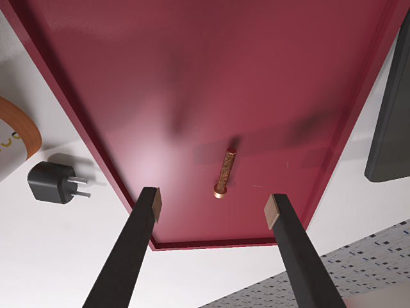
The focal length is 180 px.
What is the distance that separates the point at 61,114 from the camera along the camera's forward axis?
127mm

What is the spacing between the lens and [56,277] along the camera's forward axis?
12.59 inches

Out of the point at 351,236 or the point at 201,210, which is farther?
the point at 351,236

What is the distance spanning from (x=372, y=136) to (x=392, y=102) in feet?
0.110

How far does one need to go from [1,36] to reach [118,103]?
0.213ft

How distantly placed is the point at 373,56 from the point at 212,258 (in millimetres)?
284

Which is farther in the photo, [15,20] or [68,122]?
[68,122]

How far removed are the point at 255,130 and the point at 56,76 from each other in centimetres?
12.8

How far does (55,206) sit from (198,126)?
0.604ft

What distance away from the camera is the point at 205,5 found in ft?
0.288

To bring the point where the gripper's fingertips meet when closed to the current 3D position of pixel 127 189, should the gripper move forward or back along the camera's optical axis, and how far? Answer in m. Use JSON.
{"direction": "forward", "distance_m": 0.045}

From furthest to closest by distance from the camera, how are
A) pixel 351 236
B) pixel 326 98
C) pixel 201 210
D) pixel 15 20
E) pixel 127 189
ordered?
pixel 351 236 > pixel 201 210 > pixel 127 189 > pixel 326 98 > pixel 15 20

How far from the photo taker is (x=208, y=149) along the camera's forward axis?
5.58 inches

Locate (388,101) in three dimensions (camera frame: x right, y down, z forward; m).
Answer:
(0.116, -0.033, 0.114)

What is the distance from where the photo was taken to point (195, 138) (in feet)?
0.444

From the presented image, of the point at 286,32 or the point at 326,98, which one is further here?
the point at 326,98

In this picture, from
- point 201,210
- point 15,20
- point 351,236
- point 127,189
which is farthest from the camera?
point 351,236

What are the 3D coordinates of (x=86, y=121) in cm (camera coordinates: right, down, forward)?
(-8.2, -2.3, 12.4)

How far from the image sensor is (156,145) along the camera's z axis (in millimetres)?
139

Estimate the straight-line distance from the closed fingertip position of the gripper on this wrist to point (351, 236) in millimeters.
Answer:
223

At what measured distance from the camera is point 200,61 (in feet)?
0.338

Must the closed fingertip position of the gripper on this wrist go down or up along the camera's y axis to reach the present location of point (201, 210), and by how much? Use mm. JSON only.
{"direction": "down", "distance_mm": 29}

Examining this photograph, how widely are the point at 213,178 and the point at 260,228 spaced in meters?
0.103

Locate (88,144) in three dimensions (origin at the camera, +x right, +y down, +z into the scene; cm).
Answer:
(-8.4, -0.7, 13.0)

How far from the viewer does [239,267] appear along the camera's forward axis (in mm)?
295

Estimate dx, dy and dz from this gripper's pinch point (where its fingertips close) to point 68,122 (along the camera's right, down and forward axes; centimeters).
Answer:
(-10.5, -5.4, 0.4)

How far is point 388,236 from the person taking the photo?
198.2 centimetres
